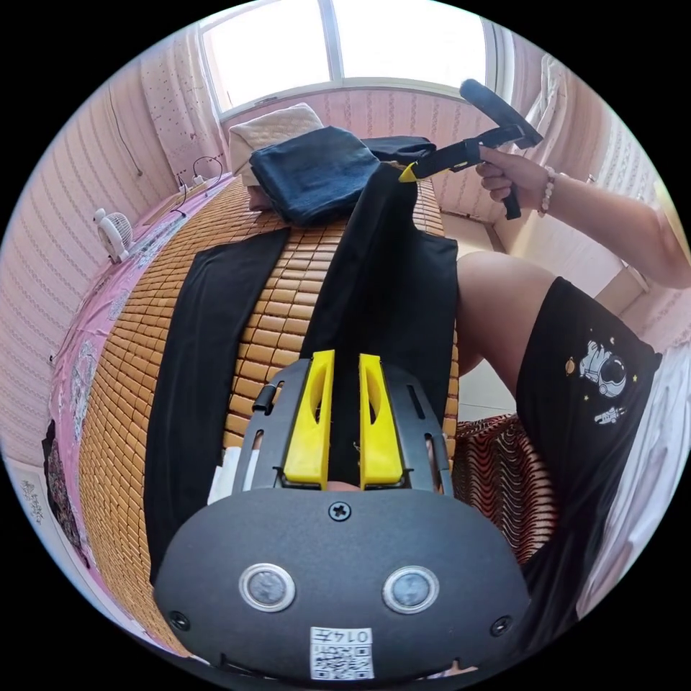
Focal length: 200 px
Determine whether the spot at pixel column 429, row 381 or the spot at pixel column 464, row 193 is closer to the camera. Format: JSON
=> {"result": "spot at pixel column 429, row 381"}
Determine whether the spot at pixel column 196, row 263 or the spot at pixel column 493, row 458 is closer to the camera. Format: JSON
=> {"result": "spot at pixel column 493, row 458"}
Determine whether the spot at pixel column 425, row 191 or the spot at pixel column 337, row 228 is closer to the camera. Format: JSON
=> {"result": "spot at pixel column 337, row 228"}
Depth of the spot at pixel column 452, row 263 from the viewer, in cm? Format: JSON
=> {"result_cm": 35.2}
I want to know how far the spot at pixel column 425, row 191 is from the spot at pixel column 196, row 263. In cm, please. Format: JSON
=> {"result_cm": 71.4}
